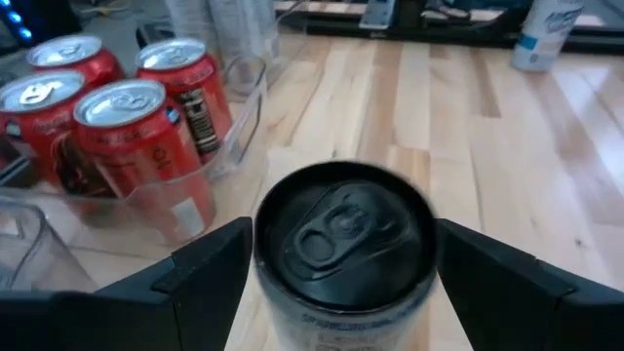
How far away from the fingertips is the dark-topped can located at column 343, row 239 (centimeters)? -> 1.3
